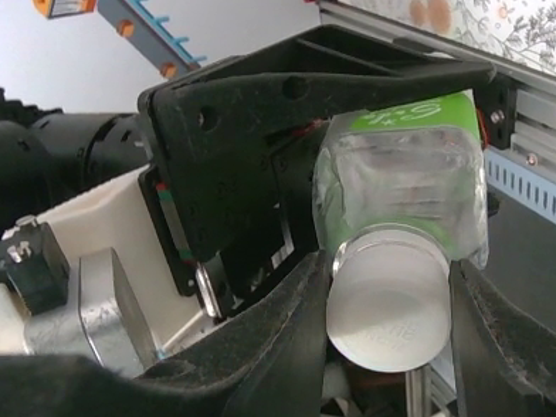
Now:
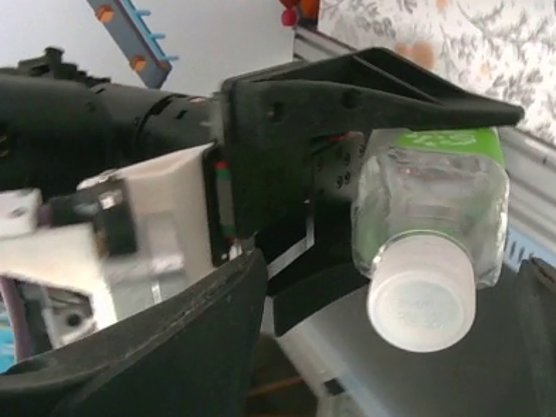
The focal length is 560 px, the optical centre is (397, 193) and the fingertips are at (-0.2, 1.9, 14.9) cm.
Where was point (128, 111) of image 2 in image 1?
[71, 142]
